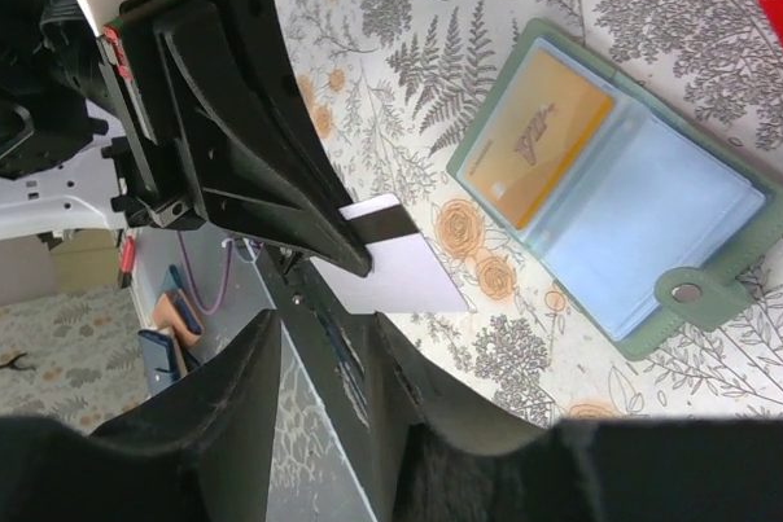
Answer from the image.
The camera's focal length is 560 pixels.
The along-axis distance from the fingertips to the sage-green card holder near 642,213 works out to 9.9 cm.
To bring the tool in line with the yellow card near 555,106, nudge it right.
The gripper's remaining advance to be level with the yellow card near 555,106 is 16.3 cm.
